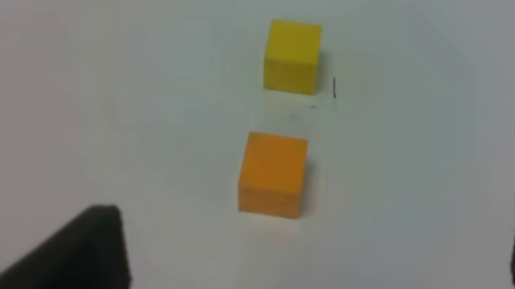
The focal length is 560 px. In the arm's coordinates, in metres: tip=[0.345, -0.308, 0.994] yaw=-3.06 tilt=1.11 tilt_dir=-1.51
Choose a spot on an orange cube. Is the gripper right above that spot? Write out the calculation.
Orange cube: at (273, 174)
Where the gripper would land: below the picture
Gap right in the picture ≈ -0.004 m
Gap up in the picture ≈ 0.139 m
Picture right, in the arm's axes = (cos(yaw), sin(yaw)) = (cos(-3.06), sin(-3.06)) = (-0.997, -0.082)
Picture up, in the arm's axes = (-sin(yaw), cos(yaw)) = (0.082, -0.997)
Move = gap right × picture right + gap up × picture up = -0.004 × (-0.997, -0.082) + 0.139 × (0.082, -0.997) = (0.015, -0.138) m
Goal = tip + move = (0.345, -0.308) + (0.015, -0.138) = (0.360, -0.446) m
Distance to move = √(0.015² + (-0.138)²) = 0.139 m
Lined up (within 0.02 m)? 0.139 ≥ 0.02, so no
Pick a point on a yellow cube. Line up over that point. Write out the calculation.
Yellow cube: at (293, 56)
Where the gripper would land: below the picture
Gap right in the picture ≈ 0.011 m
Gap up in the picture ≈ 0.238 m
Picture right, in the arm's axes = (cos(yaw), sin(yaw)) = (cos(-3.06), sin(-3.06)) = (-0.997, -0.082)
Picture up, in the arm's axes = (-sin(yaw), cos(yaw)) = (0.082, -0.997)
Move = gap right × picture right + gap up × picture up = 0.011 × (-0.997, -0.082) + 0.238 × (0.082, -0.997) = (0.009, -0.238) m
Goal = tip + move = (0.345, -0.308) + (0.009, -0.238) = (0.354, -0.546) m
Distance to move = √(0.009² + (-0.238)²) = 0.238 m
Already lined up (within 0.02 m)? 0.238 ≥ 0.02, so no
